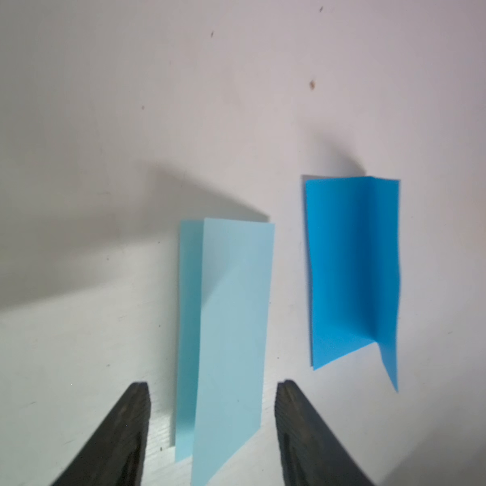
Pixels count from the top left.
[INFO] fingertip distance (the paper at [350, 206]): 0.148 metres
